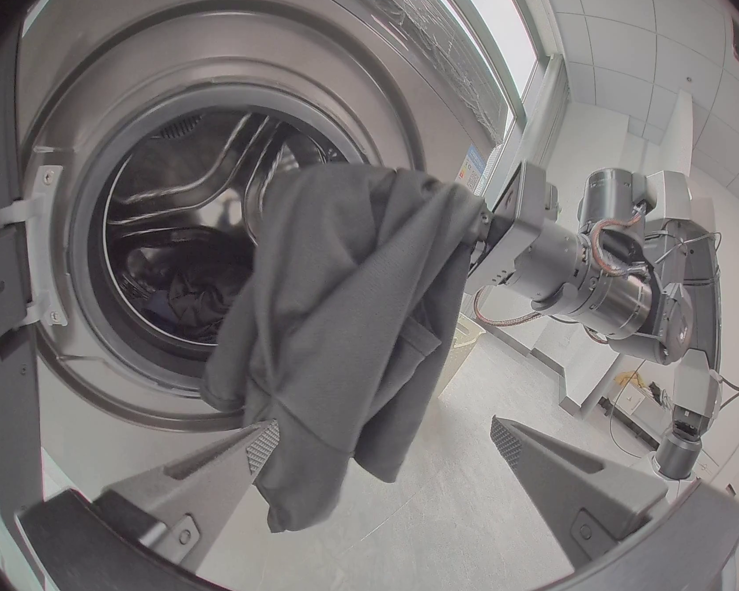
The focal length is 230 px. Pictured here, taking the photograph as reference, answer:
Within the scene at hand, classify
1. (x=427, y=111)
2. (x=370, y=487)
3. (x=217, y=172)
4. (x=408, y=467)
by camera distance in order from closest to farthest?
1. (x=427, y=111)
2. (x=217, y=172)
3. (x=370, y=487)
4. (x=408, y=467)

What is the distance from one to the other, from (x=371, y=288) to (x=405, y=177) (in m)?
0.071

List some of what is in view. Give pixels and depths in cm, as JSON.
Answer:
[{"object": "cloth", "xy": [344, 312], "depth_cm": 12.4}]

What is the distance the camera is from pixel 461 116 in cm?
23.7

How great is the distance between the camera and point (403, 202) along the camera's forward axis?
0.421ft

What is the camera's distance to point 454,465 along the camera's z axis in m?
0.581

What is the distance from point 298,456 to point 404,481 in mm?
540

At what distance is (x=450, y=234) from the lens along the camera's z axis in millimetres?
124

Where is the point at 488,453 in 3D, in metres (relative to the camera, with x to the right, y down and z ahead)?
(0.434, 0.576, 0.666)

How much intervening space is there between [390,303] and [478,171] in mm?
320

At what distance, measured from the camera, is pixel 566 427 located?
99.7 centimetres

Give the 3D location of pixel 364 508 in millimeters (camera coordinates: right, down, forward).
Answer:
(-16, 478, 393)

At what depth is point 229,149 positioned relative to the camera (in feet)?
1.084

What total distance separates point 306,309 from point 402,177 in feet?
0.326

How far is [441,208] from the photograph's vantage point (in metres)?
0.122

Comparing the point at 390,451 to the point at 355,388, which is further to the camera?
the point at 390,451

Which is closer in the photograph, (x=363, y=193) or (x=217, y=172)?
(x=363, y=193)

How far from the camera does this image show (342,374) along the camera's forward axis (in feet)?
0.412
